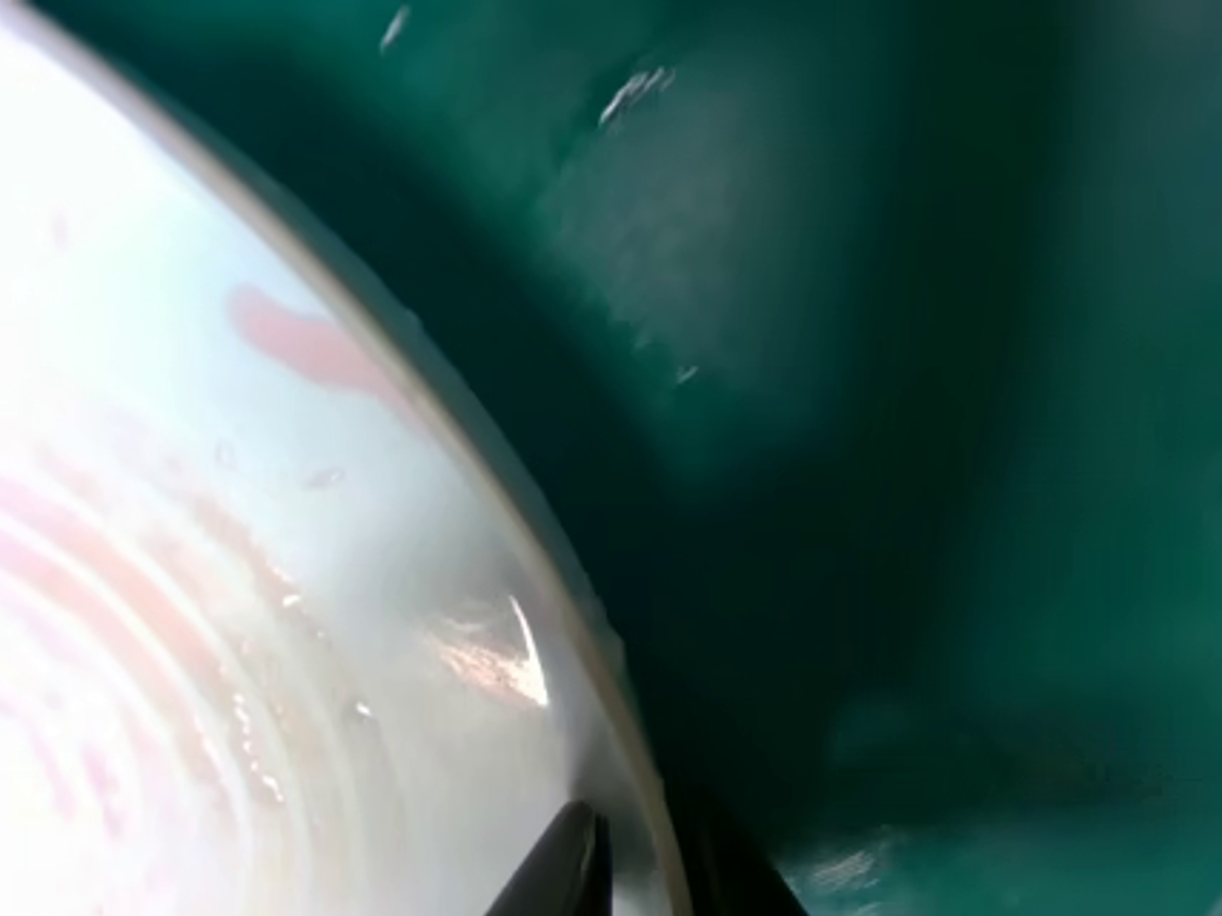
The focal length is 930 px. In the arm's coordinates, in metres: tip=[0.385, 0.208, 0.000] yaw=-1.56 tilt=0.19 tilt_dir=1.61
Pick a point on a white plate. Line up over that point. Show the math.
White plate: at (78, 631)
Going straight down, the gripper lands at: (642, 852)
Offset right in the image ≈ -0.063 m
Offset up in the image ≈ 0.018 m
Image right, in the arm's axes = (cos(yaw), sin(yaw)) = (cos(-1.56), sin(-1.56)) = (0.011, -1.000)
Image up, in the arm's axes = (-sin(yaw), cos(yaw)) = (1.000, 0.011)
Move = offset right × image right + offset up × image up = -0.063 × (0.011, -1.000) + 0.018 × (1.000, 0.011) = (0.017, 0.063) m
New position = tip + move = (0.385, 0.208) + (0.017, 0.063) = (0.402, 0.271) m
Length of the move = √(0.017² + 0.063²) = 0.065 m
Already lined up (within 0.02 m)? 0.065 ≥ 0.02, so no
